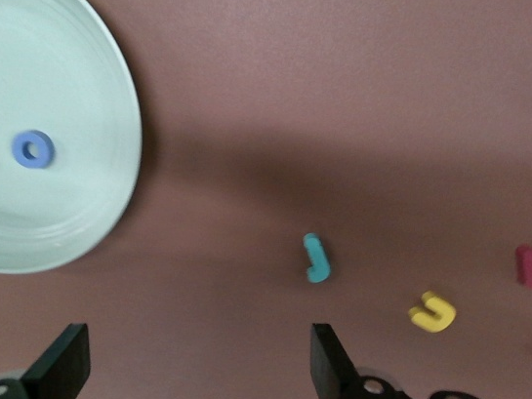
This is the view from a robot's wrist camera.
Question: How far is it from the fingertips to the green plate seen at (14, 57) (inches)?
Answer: approx. 7.8 inches

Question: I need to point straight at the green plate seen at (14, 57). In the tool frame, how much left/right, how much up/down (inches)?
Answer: left by 4.7 inches, then up by 5.4 inches

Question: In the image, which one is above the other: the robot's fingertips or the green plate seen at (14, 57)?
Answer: the green plate seen at (14, 57)

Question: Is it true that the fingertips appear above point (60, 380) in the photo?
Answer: yes

